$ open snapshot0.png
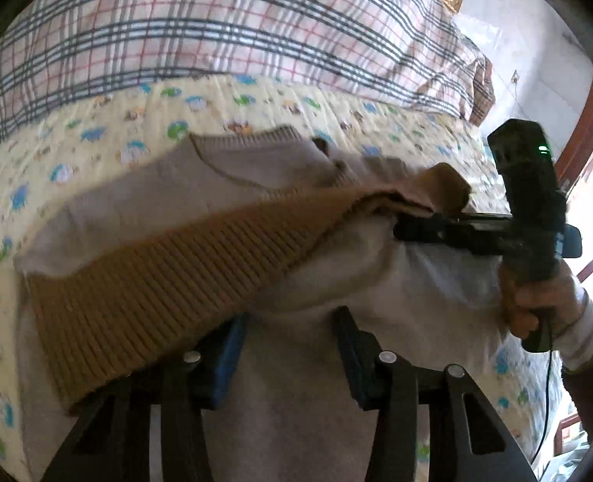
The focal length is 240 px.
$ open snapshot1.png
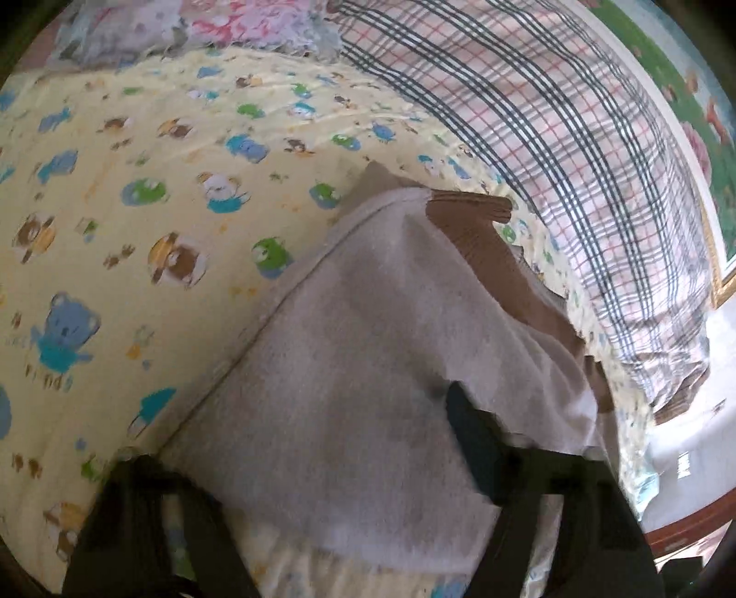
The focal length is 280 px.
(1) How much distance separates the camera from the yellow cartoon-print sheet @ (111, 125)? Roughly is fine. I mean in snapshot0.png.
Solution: 18 centimetres
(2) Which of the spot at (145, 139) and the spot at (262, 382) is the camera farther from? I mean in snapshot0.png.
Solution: The spot at (145, 139)
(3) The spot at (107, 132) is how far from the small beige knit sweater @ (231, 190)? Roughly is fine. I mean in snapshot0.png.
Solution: 16 centimetres
